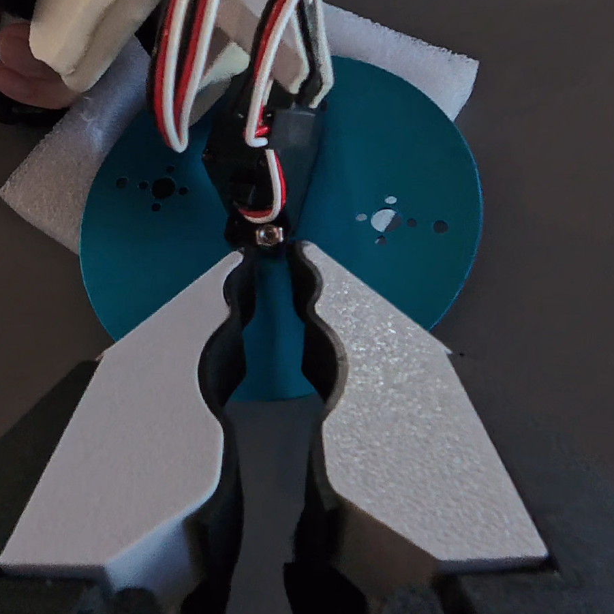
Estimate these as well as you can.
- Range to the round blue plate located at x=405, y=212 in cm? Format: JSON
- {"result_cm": 15.8}
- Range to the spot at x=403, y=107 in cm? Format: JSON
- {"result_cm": 17.2}
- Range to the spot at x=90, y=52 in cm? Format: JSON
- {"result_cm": 12.7}
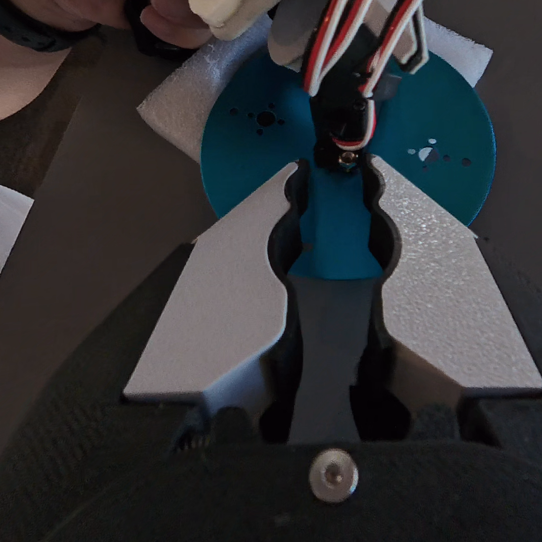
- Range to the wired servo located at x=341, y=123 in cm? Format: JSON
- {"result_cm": 12.2}
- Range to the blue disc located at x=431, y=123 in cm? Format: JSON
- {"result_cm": 14.9}
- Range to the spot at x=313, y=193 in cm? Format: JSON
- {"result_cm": 15.3}
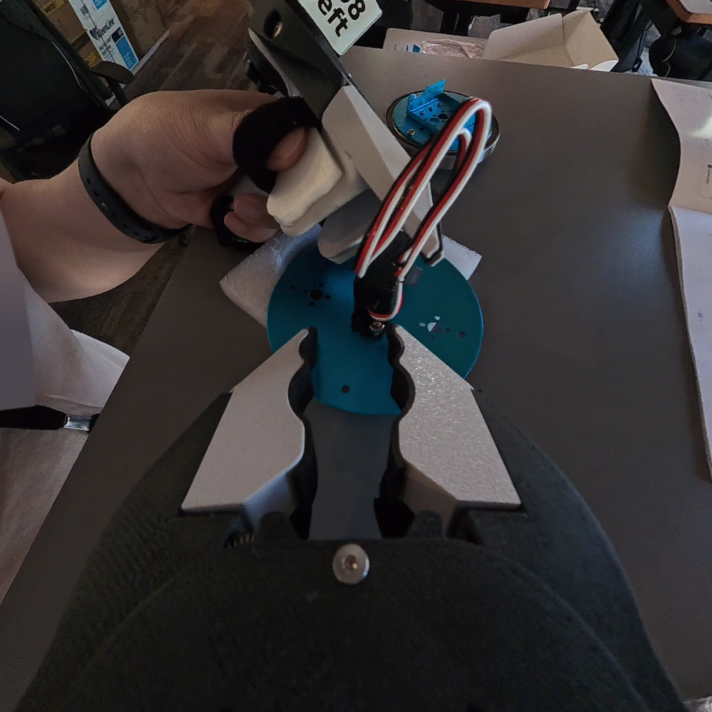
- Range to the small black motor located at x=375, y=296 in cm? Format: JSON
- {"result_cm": 13.9}
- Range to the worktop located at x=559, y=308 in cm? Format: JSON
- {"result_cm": 19.0}
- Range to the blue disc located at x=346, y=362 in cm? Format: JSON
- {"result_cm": 15.6}
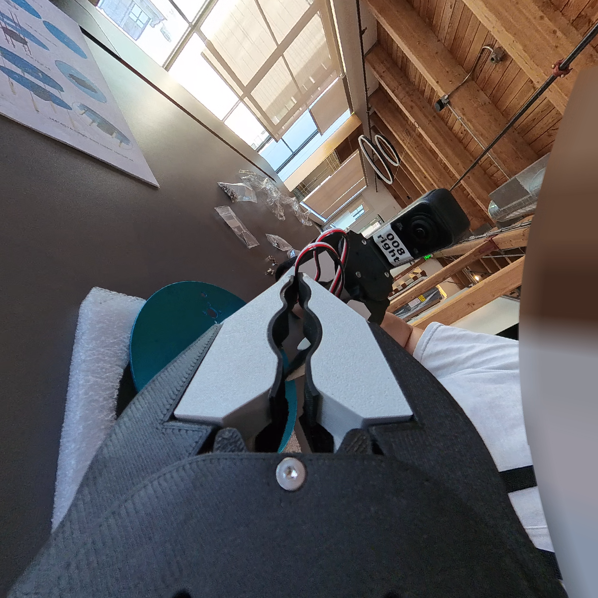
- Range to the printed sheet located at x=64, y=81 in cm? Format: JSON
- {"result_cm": 22.0}
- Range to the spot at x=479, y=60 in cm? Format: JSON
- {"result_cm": 289.2}
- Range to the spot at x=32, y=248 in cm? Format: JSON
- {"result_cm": 11.8}
